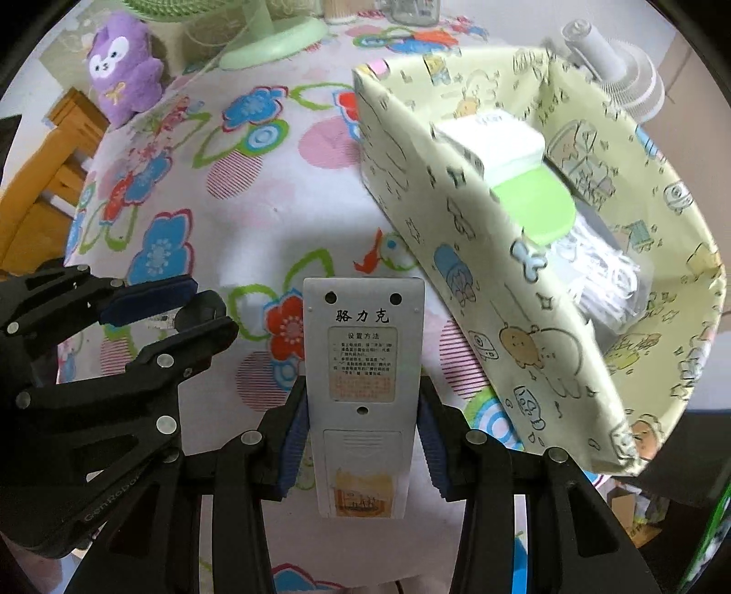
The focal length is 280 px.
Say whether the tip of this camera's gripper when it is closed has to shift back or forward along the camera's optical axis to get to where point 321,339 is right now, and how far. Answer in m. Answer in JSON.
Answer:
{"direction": "back", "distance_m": 0.027}

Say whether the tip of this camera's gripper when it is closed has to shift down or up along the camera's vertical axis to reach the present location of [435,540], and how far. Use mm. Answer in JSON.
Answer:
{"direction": "down", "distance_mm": 109}

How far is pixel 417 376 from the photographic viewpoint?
101 millimetres

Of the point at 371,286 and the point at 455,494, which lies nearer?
the point at 455,494

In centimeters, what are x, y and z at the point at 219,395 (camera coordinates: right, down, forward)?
(-9.4, 5.4, 16.2)

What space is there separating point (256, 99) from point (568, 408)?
1.167ft

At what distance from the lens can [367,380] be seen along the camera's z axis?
4.04 inches

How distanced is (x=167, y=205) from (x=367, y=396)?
24.4 centimetres

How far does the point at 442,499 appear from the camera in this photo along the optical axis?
5.48 inches

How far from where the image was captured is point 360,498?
0.110m

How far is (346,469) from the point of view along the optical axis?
108 mm

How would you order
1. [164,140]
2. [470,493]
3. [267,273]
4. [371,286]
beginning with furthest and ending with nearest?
[164,140] → [267,273] → [371,286] → [470,493]

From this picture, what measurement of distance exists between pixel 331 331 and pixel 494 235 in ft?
0.210

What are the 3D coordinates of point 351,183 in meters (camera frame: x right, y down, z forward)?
(-0.009, -0.092, 0.186)

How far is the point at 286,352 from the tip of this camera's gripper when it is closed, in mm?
61

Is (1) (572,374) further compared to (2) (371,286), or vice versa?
(2) (371,286)

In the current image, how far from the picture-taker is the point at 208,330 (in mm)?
112

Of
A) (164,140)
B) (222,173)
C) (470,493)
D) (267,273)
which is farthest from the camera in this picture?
(164,140)

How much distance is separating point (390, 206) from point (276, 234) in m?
0.081

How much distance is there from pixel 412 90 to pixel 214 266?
17.0 centimetres

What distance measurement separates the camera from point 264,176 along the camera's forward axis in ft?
0.638

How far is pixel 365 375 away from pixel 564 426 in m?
0.083

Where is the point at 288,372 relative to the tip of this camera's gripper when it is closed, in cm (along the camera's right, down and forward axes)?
(-4.6, -0.1, 3.3)

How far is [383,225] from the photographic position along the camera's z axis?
0.177 metres

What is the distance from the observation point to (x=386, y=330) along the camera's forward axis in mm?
99

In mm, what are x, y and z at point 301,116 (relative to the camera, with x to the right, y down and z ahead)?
(-57, -181, 208)

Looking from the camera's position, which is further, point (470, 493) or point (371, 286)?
point (371, 286)
